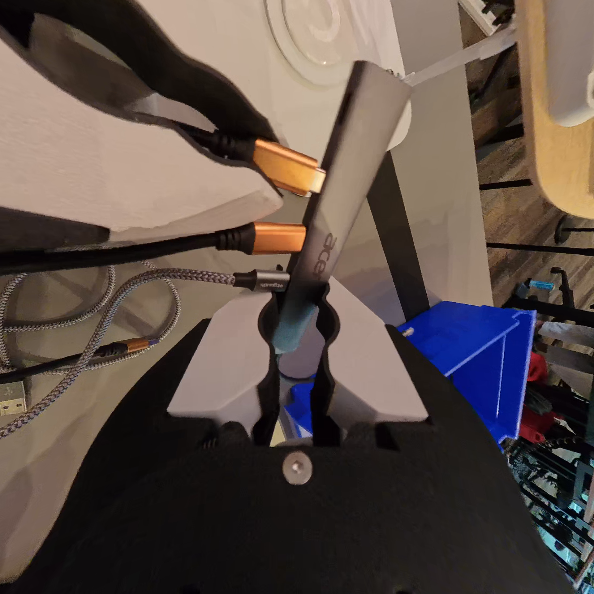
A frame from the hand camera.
Camera distance of the surface at <582, 548>?
2983 mm
Camera distance of the surface at <593, 234>?
2545 mm
Camera distance of the surface at <487, 390>?
366 mm
Camera distance of the surface at <148, 553>?
39 mm
Camera distance of the surface at <518, 143>?
1589 mm
Camera distance of the surface at <549, 593>?
39 mm
